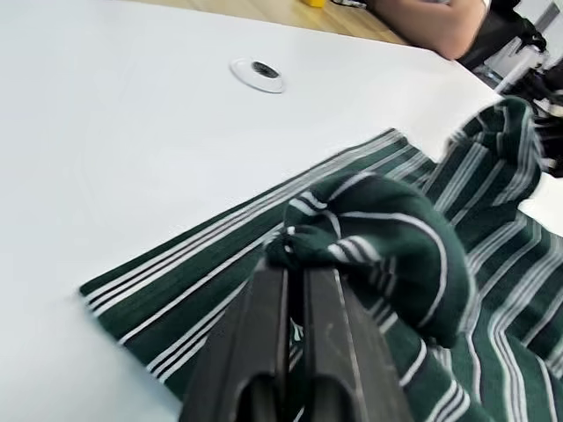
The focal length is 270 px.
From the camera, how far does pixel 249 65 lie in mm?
278

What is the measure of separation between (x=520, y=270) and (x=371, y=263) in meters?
0.183

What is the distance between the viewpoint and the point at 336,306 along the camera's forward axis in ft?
0.214

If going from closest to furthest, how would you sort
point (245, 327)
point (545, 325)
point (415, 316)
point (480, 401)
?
point (245, 327), point (415, 316), point (480, 401), point (545, 325)

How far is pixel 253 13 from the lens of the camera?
38.5 cm

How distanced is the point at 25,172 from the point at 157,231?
2.82 inches

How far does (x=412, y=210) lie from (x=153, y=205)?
5.18 inches

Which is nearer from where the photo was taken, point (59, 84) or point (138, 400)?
point (138, 400)

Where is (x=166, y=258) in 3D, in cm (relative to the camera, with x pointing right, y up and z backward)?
(-6.1, -1.6, -13.4)

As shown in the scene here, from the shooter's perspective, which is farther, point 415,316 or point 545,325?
point 545,325

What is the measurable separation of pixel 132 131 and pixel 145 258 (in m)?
0.095

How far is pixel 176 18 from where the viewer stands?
0.278 m

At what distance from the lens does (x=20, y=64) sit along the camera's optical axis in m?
0.172

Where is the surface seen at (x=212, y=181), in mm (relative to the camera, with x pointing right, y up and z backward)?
(-49, 29, -174)

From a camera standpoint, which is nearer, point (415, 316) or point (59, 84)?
point (415, 316)

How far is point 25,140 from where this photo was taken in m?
0.144

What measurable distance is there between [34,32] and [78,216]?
0.176 meters

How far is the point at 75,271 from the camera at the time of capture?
0.118 meters

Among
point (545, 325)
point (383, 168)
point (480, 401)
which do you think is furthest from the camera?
point (383, 168)

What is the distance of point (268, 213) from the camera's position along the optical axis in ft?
0.571

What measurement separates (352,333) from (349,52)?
18.35 inches

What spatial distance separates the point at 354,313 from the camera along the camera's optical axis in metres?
0.064

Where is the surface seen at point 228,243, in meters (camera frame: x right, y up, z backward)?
(-0.034, -0.010, -0.151)
